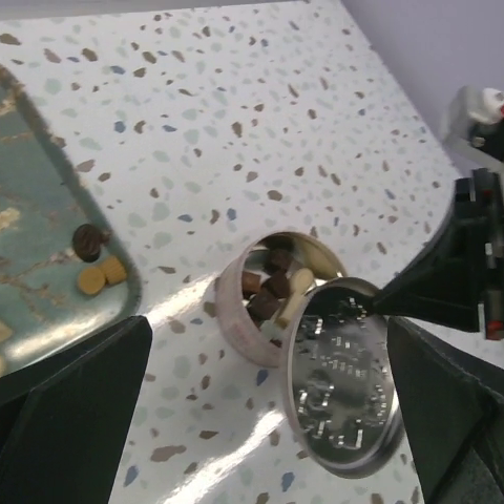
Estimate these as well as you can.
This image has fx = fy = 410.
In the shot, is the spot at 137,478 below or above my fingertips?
below
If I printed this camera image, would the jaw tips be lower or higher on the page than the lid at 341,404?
higher
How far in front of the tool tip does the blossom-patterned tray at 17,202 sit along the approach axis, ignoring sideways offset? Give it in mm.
204 millimeters
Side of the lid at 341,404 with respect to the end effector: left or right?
right
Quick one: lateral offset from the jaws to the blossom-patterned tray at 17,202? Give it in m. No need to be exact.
left by 0.24 meters
